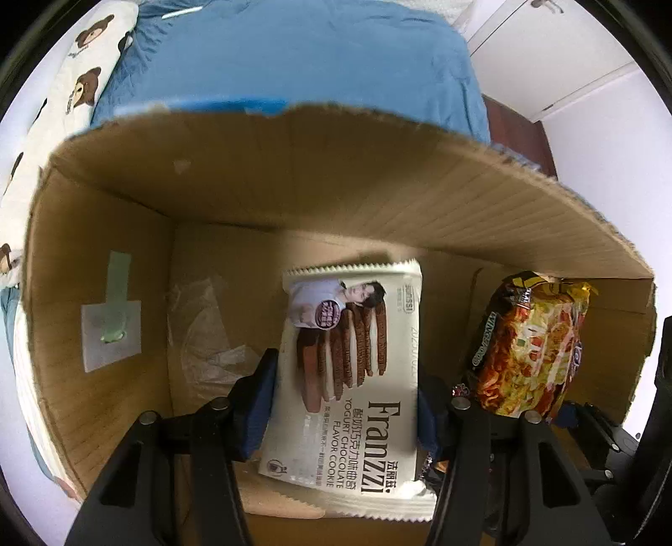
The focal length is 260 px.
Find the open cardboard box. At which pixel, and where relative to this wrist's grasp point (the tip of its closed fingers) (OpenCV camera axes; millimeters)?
(294, 177), offset (-13, -69, -55)

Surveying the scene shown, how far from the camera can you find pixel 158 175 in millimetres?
69

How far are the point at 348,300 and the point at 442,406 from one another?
56 mm

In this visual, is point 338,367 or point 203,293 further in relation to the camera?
point 203,293

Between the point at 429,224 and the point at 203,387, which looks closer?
the point at 429,224

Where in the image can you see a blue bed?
(294, 55)

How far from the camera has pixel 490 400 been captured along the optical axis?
0.112 metres

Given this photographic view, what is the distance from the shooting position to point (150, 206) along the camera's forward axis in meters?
0.100

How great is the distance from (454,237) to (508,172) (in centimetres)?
6.7

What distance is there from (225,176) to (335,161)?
0.038 meters

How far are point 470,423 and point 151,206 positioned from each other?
0.158 m

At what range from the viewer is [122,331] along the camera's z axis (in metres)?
0.089

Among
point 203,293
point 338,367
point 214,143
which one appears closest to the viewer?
point 214,143

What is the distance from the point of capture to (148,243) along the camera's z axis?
105 mm

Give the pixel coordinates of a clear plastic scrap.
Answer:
(206, 328)

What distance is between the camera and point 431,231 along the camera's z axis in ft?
0.380

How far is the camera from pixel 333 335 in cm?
10.1

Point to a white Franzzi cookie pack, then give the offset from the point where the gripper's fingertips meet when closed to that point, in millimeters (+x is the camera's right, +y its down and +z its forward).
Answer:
[353,370], offset (6, -3, -37)

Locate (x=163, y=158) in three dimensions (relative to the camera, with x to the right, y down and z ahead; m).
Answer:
(-0.053, -0.039, 0.058)

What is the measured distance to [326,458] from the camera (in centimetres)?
8.1

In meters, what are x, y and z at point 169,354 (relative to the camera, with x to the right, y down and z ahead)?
(-0.106, 0.044, 0.133)

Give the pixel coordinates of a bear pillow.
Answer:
[80,88]
